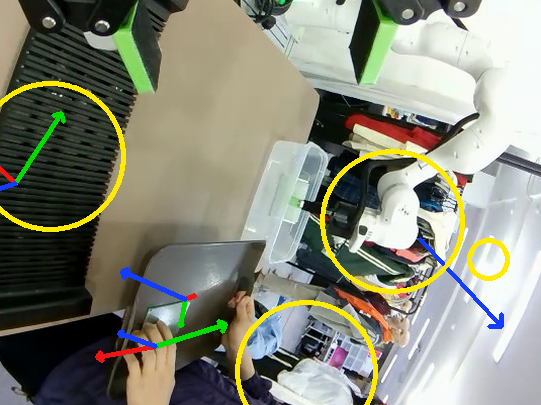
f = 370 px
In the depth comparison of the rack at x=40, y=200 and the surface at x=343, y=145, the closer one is the rack at x=40, y=200.
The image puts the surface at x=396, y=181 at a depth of 93.1 cm.
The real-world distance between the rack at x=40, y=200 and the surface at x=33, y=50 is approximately 17.7 cm.
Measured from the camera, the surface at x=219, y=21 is 57.6 cm away.
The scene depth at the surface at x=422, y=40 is 86.5 cm.
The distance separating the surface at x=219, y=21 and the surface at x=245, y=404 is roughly 70.7 cm.
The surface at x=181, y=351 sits 66.3 cm from the camera.
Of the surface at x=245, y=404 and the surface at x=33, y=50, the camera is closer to the surface at x=33, y=50.
